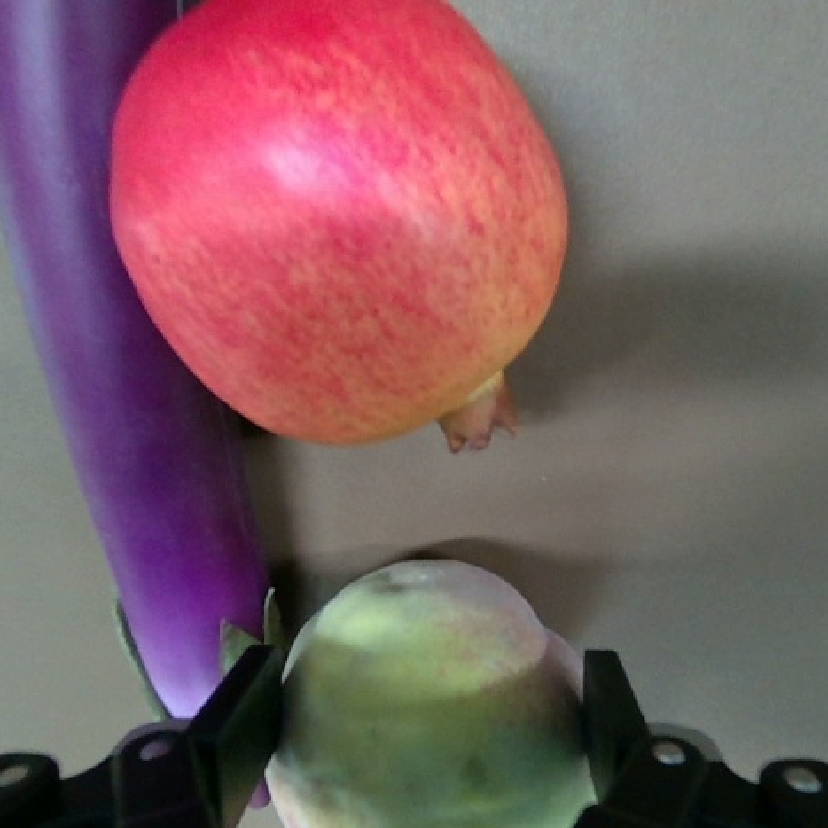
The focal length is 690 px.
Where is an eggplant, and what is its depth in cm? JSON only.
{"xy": [151, 438], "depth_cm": 14.4}
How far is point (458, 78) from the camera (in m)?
0.10
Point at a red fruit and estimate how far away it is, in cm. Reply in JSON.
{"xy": [341, 204], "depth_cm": 9.5}
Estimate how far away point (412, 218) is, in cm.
9.7
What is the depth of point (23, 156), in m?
0.12
